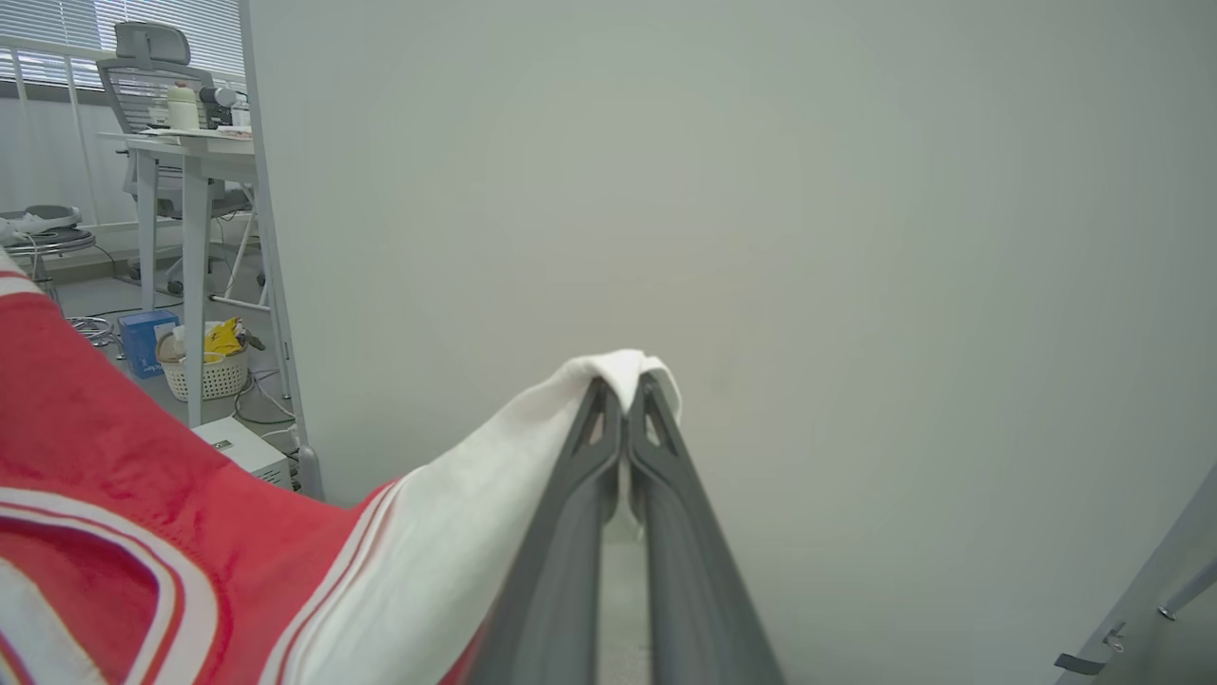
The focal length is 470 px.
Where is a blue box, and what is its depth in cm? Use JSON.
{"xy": [141, 326], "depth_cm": 149.6}
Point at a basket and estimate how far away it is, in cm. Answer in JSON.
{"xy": [225, 369], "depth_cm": 142.5}
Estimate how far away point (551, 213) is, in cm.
54.6
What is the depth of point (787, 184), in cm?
44.2
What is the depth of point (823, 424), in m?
0.495
